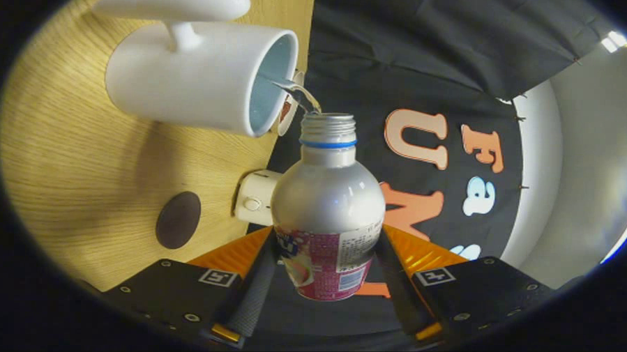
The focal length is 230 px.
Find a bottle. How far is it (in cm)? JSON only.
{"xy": [329, 207], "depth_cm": 10.0}
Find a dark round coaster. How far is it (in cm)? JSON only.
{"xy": [180, 214], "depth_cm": 22.3}
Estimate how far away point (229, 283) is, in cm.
6.8
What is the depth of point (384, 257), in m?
0.110
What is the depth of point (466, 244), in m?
0.720
